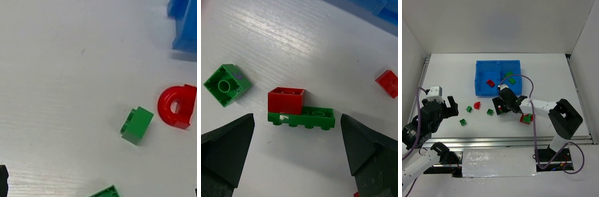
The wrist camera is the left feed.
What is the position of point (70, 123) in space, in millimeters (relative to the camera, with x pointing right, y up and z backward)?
(-31, -29, -395)

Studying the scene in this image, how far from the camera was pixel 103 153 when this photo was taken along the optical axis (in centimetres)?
38.6

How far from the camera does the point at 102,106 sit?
405 millimetres

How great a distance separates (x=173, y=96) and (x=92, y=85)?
0.10m

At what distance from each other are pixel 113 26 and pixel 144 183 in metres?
0.20

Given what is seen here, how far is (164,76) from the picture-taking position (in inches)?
16.79

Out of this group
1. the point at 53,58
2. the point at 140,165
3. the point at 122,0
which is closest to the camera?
the point at 140,165

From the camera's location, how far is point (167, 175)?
386 millimetres

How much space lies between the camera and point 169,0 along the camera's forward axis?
44.2 centimetres

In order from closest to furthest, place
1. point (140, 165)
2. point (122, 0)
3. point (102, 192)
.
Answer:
point (102, 192) → point (140, 165) → point (122, 0)

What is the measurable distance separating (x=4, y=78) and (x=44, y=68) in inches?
1.82

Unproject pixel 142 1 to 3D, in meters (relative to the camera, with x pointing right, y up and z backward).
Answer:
(0.056, 0.123, -0.459)

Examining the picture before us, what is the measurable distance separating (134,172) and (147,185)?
21mm

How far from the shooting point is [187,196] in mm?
379

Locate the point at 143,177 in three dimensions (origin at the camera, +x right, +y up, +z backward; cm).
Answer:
(5.0, -8.8, -38.1)

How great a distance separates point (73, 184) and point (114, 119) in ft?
0.29

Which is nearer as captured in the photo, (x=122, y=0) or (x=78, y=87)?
(x=78, y=87)

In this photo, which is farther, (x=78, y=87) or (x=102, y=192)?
(x=78, y=87)

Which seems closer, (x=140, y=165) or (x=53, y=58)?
(x=140, y=165)

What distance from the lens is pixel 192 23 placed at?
37.9cm

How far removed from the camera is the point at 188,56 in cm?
43.9

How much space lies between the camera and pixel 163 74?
427mm

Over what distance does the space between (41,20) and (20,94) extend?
0.10m
